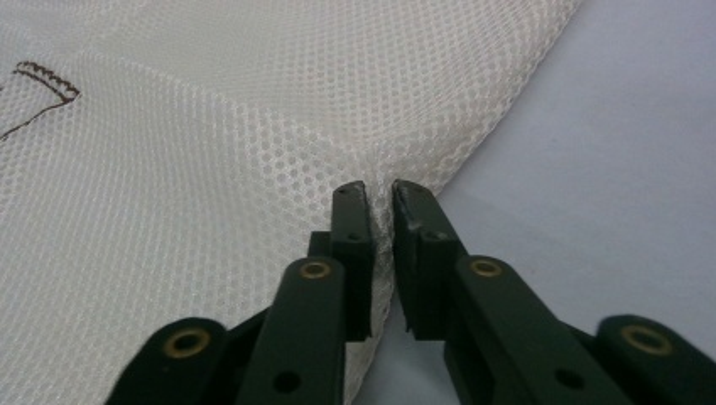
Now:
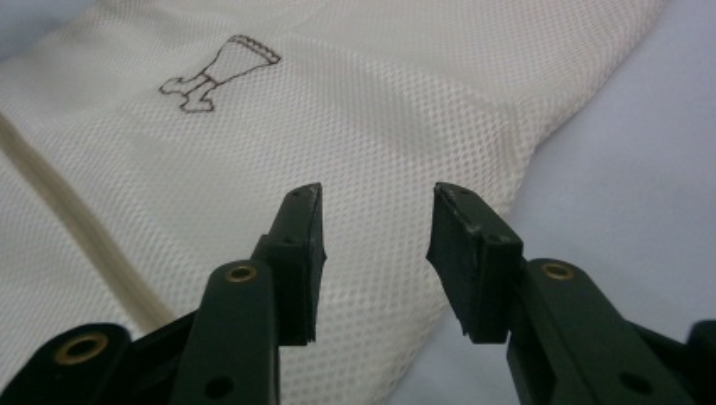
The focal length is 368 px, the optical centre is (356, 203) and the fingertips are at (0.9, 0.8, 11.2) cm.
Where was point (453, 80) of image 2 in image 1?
[296, 120]
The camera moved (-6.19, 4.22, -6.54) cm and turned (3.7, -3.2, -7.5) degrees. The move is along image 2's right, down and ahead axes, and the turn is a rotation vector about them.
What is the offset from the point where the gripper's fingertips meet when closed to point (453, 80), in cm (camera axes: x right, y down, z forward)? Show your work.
Same point in image 1: (296, 120)
Lens distortion: small
Without the rotation = (296, 120) rotated by (-3.7, 3.2, 7.5) degrees = (327, 139)
Parallax in x = 327 - 453 = -126 px
Pixels from centre = 327 - 356 = -29 px
Depth = (focal length * move right - pixels from centre * move ahead) / parallax = (368 * (-6.19) - (-29) * (-6.54)) / (-126) = (-2277.92 - 189.66) / (-126) = -2467.58 / (-126) = 19.6 cm
Right of the camera = (x - centre x) * depth / focal length = (453 - 356) * 19.6 / 368 = 5.2 cm
Down from the camera = (y - centre y) * depth / focal length = (80 - 203) * 19.6 / 368 = -6.6 cm
From the fingertips = (right, down, depth) - fingertips = (5.2, -6.6, 19.6) - (0.9, 0.8, 11.2) = (4.3, -7.4, 8.4) cm
Between the fingers? no
